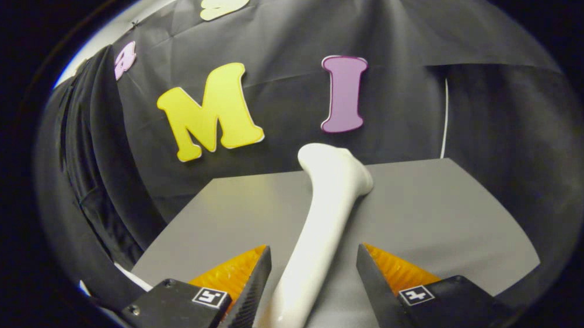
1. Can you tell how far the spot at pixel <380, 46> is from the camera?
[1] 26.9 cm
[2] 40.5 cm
[2] 40.5 cm
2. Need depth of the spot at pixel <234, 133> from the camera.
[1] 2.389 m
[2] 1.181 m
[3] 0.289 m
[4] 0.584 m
[4] 0.584 m
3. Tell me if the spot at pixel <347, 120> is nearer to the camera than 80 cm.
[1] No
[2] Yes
[2] Yes
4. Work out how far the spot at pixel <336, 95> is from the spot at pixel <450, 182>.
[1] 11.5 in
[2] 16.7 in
[2] 16.7 in
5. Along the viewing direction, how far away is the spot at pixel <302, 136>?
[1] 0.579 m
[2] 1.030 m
[1] 0.579 m
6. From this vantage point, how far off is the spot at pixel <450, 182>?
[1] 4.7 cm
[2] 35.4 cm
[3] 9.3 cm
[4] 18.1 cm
[4] 18.1 cm
